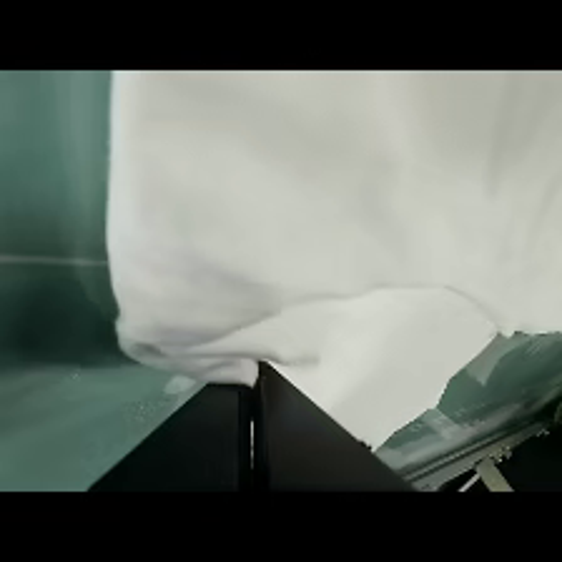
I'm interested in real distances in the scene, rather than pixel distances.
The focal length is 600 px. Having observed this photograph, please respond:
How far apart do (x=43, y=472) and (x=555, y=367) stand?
49.7cm

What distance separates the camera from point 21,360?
12.8 cm

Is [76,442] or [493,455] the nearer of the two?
[76,442]

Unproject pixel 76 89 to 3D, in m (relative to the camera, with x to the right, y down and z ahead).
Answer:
(-0.029, -0.032, 0.096)

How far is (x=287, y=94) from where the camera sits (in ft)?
0.404

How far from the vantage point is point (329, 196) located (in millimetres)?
156

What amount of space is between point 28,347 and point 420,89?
0.110 m

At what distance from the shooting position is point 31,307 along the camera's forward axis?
0.121 meters

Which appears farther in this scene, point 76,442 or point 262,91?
point 76,442

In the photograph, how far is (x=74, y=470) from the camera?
0.170 m

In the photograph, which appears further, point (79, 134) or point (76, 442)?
point (76, 442)

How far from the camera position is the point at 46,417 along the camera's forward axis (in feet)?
0.482

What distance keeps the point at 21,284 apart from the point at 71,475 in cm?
7.7

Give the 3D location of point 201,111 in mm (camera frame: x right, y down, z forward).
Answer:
(-11, -34, 113)

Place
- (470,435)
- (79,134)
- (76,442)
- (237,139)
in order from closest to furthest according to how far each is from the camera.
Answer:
(79,134), (237,139), (76,442), (470,435)

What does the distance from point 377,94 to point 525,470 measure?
1.949 feet

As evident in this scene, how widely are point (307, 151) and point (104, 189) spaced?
5.0cm

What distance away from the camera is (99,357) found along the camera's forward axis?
0.143 meters

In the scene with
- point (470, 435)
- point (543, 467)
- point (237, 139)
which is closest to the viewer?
point (237, 139)

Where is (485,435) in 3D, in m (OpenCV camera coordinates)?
(0.207, 0.134, 0.558)

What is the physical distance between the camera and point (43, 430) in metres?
0.149

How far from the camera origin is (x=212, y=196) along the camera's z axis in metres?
0.130
